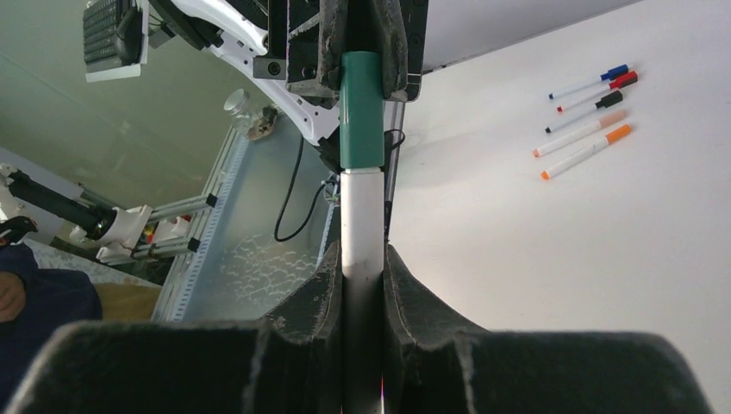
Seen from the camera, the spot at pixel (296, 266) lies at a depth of 670 mm.
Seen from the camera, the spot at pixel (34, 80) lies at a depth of 1390 mm.
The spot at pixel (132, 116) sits 1596 mm from the camera.
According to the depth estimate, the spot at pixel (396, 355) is 68 mm from the camera.
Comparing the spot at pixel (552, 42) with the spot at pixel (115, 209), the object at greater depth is the spot at pixel (115, 209).
